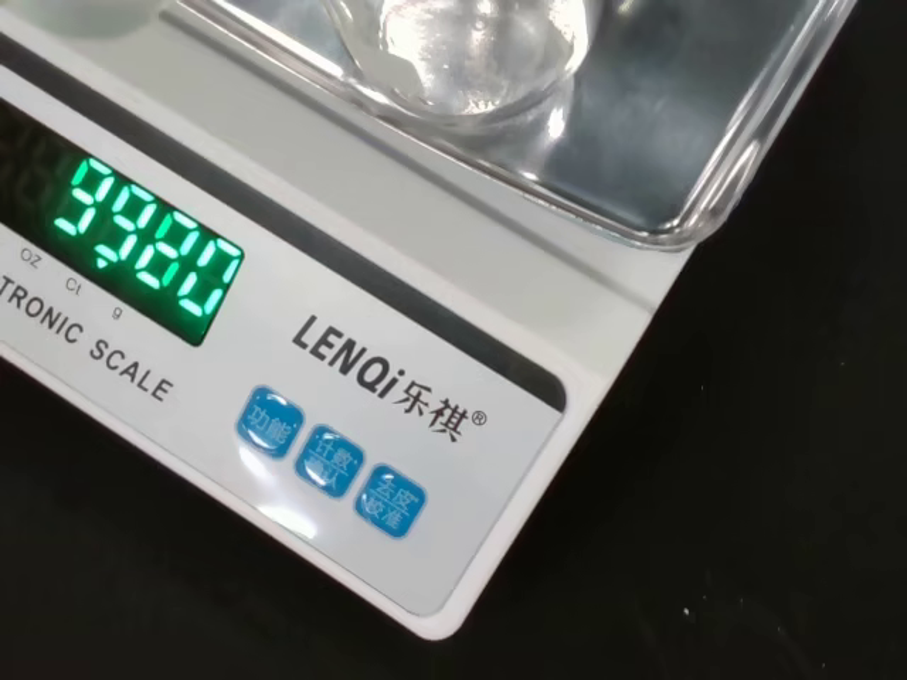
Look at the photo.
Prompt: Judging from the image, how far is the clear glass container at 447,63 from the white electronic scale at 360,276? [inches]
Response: about 1.9 in

